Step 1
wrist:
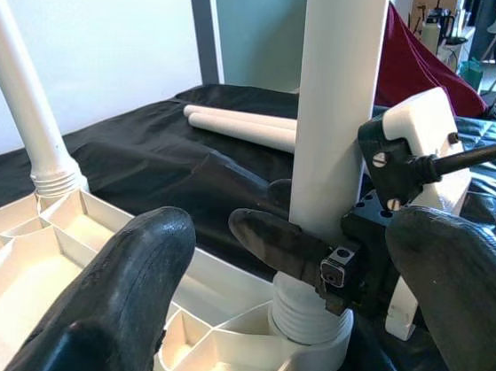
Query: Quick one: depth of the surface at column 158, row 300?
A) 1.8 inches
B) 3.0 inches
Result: B
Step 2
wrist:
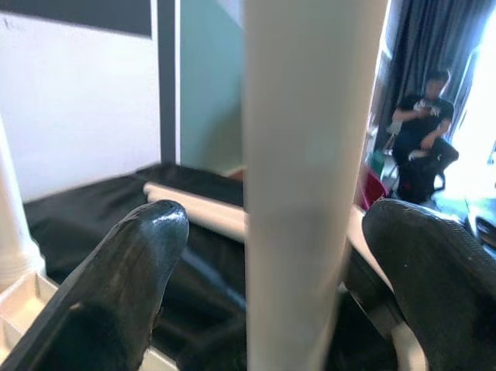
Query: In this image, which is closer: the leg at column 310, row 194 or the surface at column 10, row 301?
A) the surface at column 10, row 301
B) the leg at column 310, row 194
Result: B
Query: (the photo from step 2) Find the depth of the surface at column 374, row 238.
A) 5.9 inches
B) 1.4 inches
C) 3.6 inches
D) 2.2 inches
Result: C
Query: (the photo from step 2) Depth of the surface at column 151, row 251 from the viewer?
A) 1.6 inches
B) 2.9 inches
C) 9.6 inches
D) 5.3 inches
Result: B
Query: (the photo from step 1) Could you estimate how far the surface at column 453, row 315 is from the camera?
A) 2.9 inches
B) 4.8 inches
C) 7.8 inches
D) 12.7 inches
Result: A
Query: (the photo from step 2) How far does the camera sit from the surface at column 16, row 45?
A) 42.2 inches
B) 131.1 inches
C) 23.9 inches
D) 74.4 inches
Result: C
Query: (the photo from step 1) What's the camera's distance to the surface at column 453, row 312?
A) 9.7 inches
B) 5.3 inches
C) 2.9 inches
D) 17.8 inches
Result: C
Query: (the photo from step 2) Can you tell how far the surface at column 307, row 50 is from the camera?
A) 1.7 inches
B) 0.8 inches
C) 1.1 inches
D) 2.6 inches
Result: D
